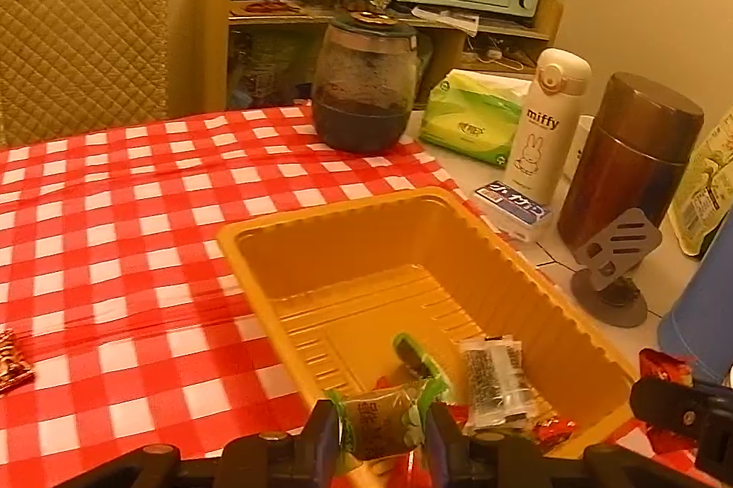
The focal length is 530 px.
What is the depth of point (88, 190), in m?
0.497
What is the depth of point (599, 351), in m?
0.351
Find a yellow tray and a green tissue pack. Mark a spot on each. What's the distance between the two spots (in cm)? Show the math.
Yellow tray: at (332, 279), depth ≈ 44.7 cm
Green tissue pack: at (474, 109), depth ≈ 66.7 cm
Offset in the image plane ≈ 27.9 cm
Depth offset = 66.7 - 44.7 = 22.0 cm
Straight-line distance = √(offset in the image plane² + depth offset²) = √(27.9² + 22.0²) = 35.5 cm
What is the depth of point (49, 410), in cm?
30.7
